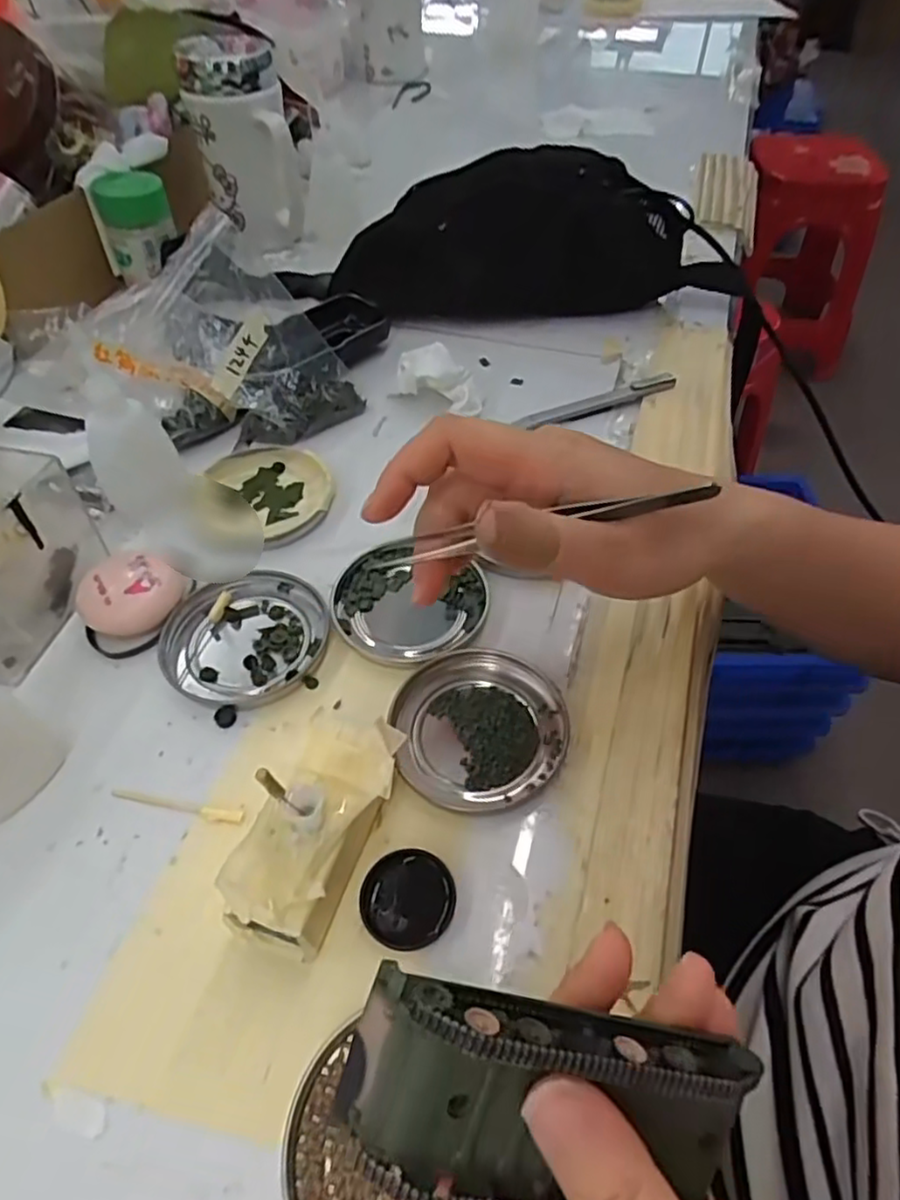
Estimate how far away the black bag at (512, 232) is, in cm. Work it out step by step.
Opposite edges: (328, 290), (741, 274)
Physical size ≈ 31.9 cm
Size in the image = √((741 - 328)² + (290 - 274)²) = 413 px
Focal length ≈ 680 px
Distance = focal length · physical size / size in the image = 680 · 31.9 / 413 = 52.5 cm
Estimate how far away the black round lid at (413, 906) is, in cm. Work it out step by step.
Opposite edges: (406, 848), (406, 952)
Physical size ≈ 4.0 cm
Size in the image = 952 - 848 = 104 px
Distance = focal length · physical size / size in the image = 680 · 4.0 / 104 = 26.2 cm
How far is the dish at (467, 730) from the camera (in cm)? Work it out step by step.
Opposite edges: (388, 724), (569, 724)
Physical size ≈ 8.2 cm
Size in the image = 569 - 388 = 181 px
Distance = focal length · physical size / size in the image = 680 · 8.2 / 181 = 30.8 cm
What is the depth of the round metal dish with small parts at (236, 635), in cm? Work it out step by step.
Opposite edges: (159, 636), (329, 636)
Physical size ≈ 8.5 cm
Size in the image = 329 - 159 = 170 px
Distance = focal length · physical size / size in the image = 680 · 8.5 / 170 = 34.0 cm
